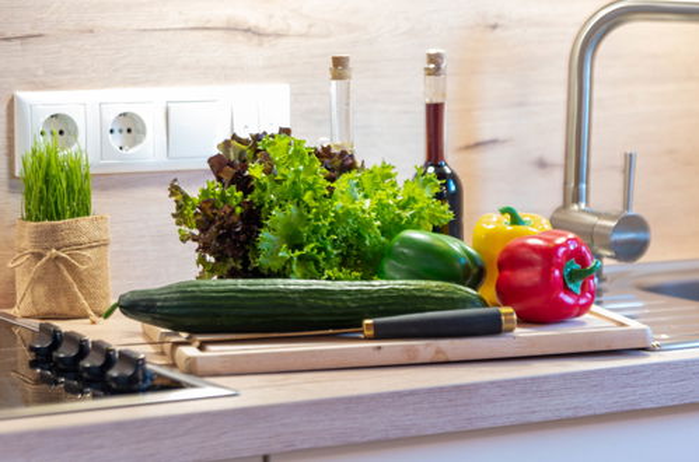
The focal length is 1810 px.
Determine whether the red bell pepper at pixel (547,276) is wider than 0.049 metres.
Yes.
What does the cucumber measure lengthwise?
0.33 metres.
Where along the depth axis is the kitchen knife, counting from the camera?
1.60 metres.
